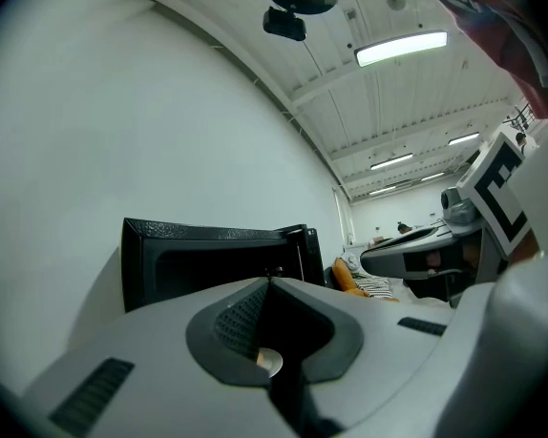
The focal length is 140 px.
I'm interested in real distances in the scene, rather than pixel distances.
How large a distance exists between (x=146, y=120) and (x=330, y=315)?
835 mm

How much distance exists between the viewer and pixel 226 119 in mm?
875

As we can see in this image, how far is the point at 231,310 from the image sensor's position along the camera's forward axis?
0.071 metres

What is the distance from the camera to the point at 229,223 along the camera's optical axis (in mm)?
757

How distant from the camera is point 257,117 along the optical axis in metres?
1.234

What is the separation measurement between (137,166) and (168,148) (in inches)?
6.97

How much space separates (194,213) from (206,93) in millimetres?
874

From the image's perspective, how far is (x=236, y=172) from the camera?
87.5 centimetres

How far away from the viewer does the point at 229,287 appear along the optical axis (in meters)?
0.089

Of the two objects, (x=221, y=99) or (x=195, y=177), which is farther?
(x=221, y=99)

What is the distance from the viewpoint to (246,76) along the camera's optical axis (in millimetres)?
1241

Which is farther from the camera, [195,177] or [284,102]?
[284,102]

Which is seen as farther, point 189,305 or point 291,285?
point 291,285

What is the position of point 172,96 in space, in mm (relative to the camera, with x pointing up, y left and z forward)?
(661, 553, 525)

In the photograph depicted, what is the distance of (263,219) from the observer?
100.4cm

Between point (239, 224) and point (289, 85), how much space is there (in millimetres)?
2208

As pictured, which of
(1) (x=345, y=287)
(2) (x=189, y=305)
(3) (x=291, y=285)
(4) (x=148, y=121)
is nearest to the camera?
(2) (x=189, y=305)

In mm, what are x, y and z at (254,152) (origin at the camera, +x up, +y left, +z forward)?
(538, 156, 1081)

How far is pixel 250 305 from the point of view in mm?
87

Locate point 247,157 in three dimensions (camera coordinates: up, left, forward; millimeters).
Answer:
(452, 193, 999)

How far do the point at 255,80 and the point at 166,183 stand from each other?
69.43 inches

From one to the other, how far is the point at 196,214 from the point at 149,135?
41.0cm

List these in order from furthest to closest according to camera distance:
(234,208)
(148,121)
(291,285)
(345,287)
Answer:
(345,287) > (234,208) > (148,121) > (291,285)
